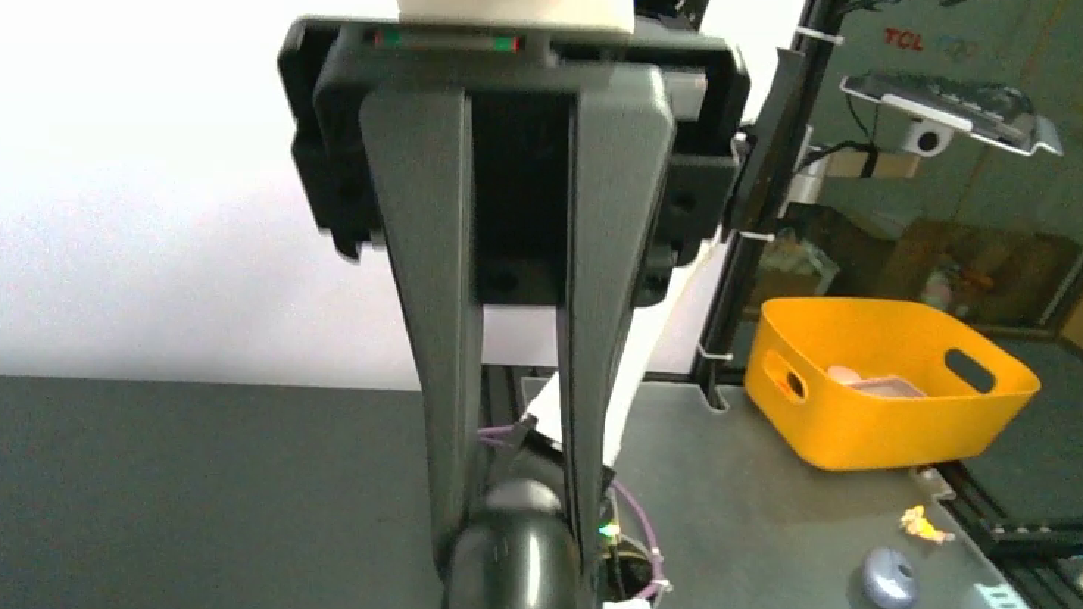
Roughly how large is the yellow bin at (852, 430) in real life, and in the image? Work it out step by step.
Actual span: about 33.4 cm
Edge pixels: (745, 383), (1039, 383)
Span in pixels = 1039 - 745 = 294 px
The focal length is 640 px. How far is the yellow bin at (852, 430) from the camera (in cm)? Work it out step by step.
Depth = focal length * actual span / span in pixels = 640 * 33.4 / 294 = 72.7 cm
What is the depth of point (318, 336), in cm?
70.4
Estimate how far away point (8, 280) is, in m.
0.612
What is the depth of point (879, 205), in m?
2.830
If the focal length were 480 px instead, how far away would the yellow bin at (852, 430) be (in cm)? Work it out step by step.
Depth = focal length * actual span / span in pixels = 480 * 33.4 / 294 = 54.5 cm
